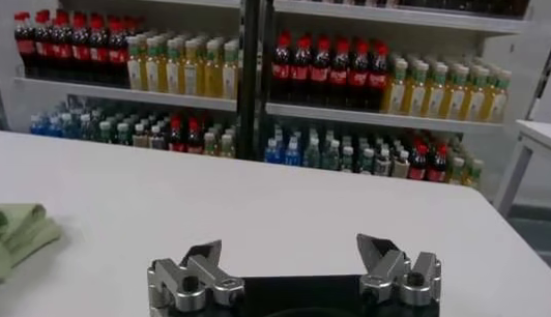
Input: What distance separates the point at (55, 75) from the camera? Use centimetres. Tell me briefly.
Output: The depth of the point at (55, 75) is 137.8 centimetres.
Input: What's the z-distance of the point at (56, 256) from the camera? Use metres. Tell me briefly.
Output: In this image, the depth of the point at (56, 256) is roughly 0.358 metres.
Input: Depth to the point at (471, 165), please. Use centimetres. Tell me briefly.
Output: The z-distance from the camera to the point at (471, 165) is 131.8 centimetres.
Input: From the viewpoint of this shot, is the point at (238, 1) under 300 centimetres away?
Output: yes
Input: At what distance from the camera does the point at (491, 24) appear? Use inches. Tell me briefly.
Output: Along the camera's viewing axis, the point at (491, 24) is 45.9 inches out.
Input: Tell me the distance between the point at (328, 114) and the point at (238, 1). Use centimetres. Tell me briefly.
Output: Between the point at (328, 114) and the point at (238, 1), the distance is 50.8 centimetres.
